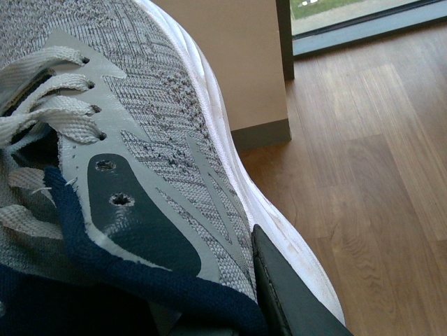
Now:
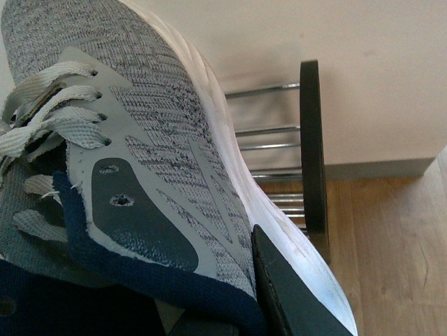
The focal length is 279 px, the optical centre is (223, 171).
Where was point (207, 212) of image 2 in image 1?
moved
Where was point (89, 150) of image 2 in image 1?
moved
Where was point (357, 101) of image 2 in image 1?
hidden
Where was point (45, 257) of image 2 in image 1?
moved
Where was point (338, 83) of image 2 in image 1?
hidden
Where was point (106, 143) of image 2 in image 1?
moved
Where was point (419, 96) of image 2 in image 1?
[232, 70]
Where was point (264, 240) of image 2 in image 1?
on the gripper
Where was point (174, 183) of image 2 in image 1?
moved
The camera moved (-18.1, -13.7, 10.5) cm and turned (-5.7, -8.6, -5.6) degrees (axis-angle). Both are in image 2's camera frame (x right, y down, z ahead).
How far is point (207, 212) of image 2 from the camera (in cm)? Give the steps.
In image 1: it moved, so can't triangulate
Depth: about 7.5 cm
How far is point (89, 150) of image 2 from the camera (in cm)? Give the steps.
In image 1: it moved, so can't triangulate
Depth: about 7.5 cm
